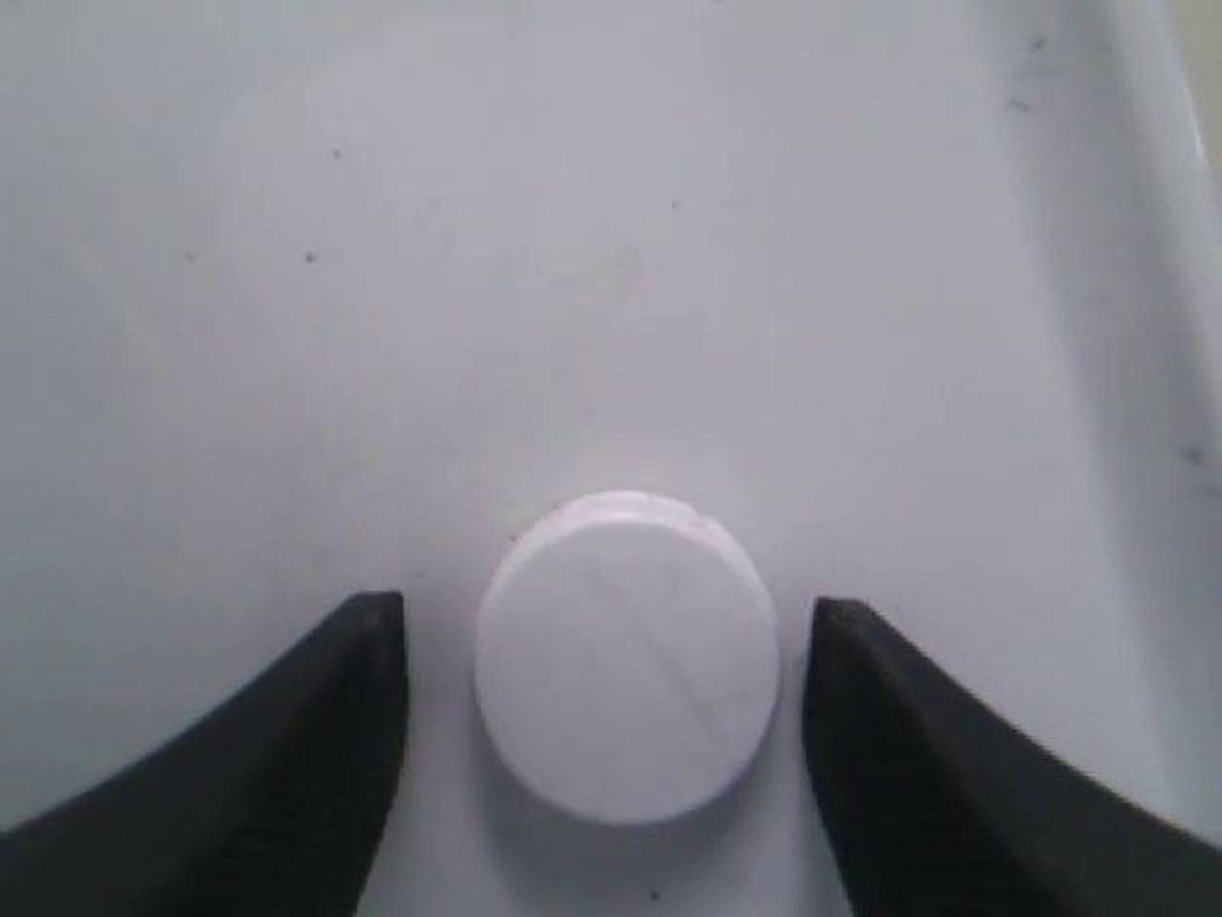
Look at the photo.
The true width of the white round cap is 3.7 cm.
